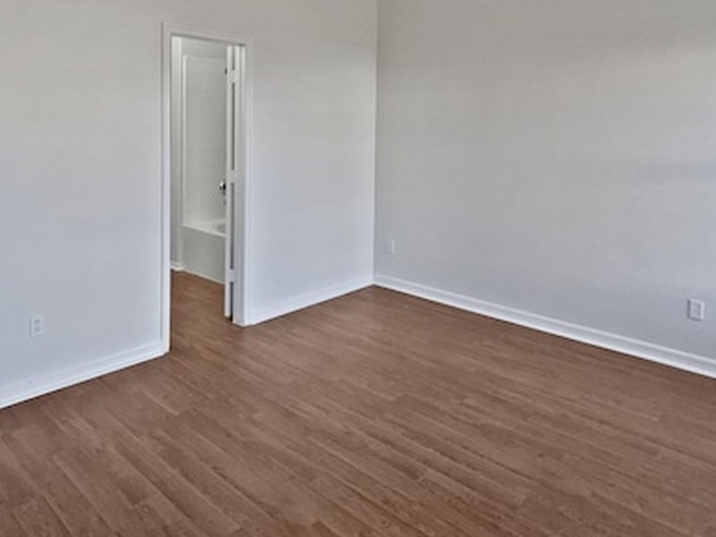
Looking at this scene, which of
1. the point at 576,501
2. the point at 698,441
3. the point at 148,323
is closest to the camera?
the point at 576,501

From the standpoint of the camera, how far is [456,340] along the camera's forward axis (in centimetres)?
431

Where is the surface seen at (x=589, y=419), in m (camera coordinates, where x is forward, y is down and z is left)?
(3.24, 0.79, -1.22)

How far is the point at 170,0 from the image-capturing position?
136 inches

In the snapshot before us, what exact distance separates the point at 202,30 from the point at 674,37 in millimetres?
3011

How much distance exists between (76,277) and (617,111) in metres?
3.66

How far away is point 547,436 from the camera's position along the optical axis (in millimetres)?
3040

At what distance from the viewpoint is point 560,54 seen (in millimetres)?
4179

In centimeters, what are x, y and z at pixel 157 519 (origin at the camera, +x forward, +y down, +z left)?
(225, 97, 78)

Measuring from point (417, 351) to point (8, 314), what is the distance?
2554 mm

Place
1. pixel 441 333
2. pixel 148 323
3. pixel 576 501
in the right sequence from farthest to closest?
pixel 441 333 > pixel 148 323 > pixel 576 501

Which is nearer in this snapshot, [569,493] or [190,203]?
[569,493]

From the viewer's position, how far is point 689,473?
2.79 metres

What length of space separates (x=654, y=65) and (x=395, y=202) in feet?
7.57

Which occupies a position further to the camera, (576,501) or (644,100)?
(644,100)

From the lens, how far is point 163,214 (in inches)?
143

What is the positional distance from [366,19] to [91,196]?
302cm

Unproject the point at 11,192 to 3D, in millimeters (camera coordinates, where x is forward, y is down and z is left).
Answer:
(2901, -403, 1841)

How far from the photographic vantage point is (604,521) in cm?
243

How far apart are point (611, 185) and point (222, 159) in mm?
3845

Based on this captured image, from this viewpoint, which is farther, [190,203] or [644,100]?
[190,203]

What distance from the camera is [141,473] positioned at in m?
2.53

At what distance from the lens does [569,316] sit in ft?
14.6
